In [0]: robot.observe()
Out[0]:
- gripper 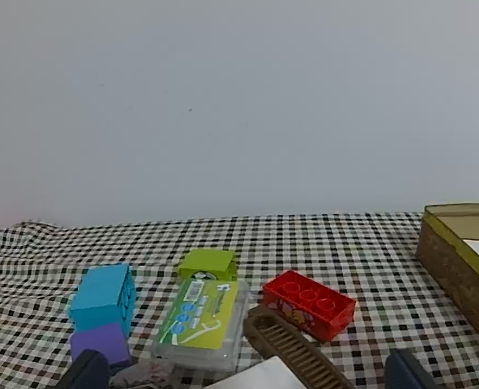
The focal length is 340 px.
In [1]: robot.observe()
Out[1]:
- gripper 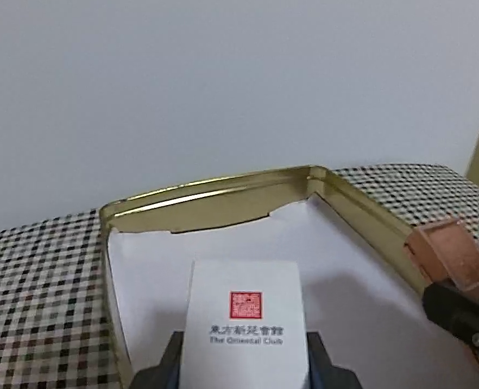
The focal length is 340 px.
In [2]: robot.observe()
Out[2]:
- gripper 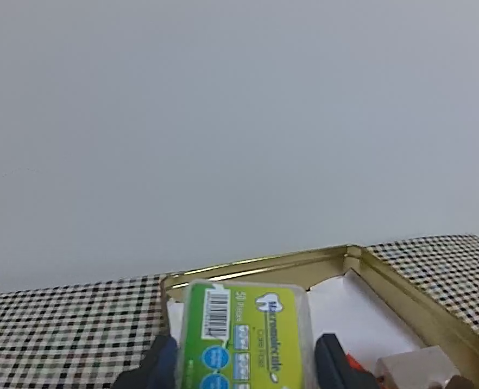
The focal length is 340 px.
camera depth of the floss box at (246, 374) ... 94 millimetres.
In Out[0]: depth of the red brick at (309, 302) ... 230 millimetres.
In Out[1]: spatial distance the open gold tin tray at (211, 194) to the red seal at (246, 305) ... 175 millimetres.
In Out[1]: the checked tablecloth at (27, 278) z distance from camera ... 243 millimetres.
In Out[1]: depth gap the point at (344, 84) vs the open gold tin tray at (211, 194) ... 97 millimetres.
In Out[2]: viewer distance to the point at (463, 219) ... 465 millimetres.
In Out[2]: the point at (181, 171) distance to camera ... 359 millimetres.
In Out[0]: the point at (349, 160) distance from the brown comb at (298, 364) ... 294 millimetres.
